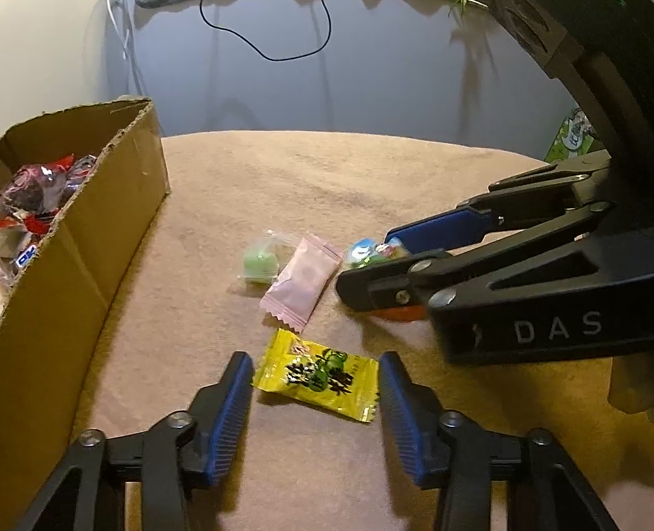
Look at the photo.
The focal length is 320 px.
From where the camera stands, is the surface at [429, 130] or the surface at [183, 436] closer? surface at [183, 436]
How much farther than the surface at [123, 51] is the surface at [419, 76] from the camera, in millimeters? 186
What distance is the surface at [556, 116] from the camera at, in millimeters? 672
